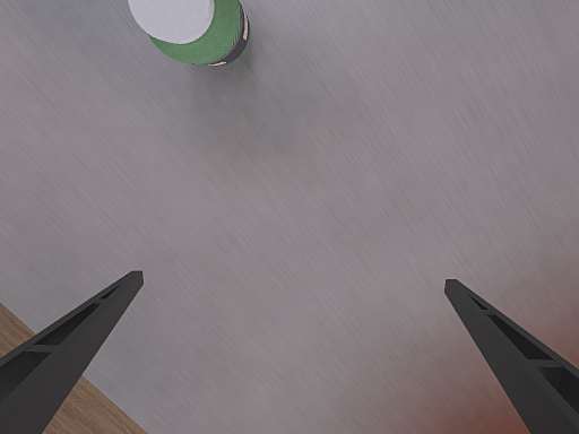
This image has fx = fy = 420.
the bottle located at x=191, y=25 observed depth	160 mm
less depth (point x=477, y=33 vs point x=286, y=283)	Point x=477, y=33
camera depth of point x=416, y=223	335 mm
point x=554, y=123 depth (from camera)	312 mm
point x=344, y=294 rearward offset from point x=279, y=96	53 mm
point x=206, y=76 depth (from camera)	294 mm
